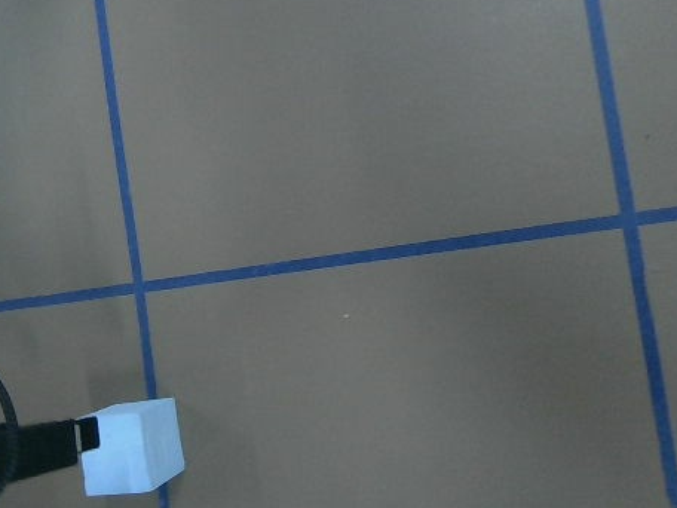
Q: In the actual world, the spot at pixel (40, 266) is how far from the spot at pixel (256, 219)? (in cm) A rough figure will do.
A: 21
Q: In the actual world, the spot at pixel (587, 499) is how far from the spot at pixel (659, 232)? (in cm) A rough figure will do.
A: 19
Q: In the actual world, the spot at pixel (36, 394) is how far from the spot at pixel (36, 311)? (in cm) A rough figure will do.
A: 8
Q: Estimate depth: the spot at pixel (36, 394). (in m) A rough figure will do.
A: 0.61
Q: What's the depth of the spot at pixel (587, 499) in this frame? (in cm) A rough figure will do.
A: 50
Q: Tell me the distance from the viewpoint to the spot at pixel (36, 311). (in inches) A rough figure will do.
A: 24
